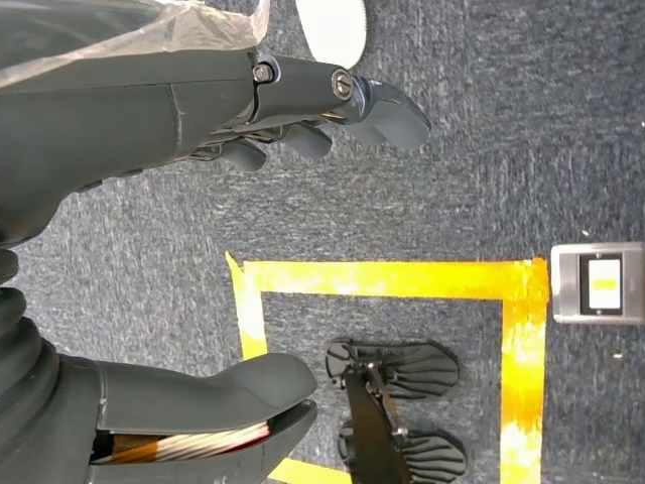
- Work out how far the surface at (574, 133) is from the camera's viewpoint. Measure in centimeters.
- 59.5 centimeters.
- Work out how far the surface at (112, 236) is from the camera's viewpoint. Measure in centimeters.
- 100.0 centimeters.
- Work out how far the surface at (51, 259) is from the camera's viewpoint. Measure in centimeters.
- 110.7 centimeters.
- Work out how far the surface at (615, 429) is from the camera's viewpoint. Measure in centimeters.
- 65.6 centimeters.
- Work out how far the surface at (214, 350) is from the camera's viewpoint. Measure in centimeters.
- 94.5 centimeters.
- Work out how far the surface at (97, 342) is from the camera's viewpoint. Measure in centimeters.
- 110.3 centimeters.
